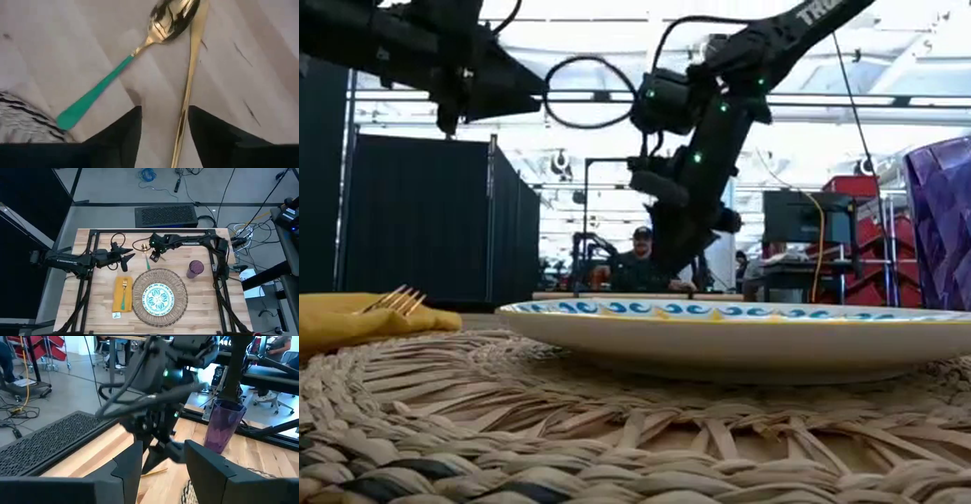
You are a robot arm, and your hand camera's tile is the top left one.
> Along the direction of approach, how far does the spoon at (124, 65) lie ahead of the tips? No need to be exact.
0.07 m
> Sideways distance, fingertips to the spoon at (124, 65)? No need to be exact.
left 0.04 m
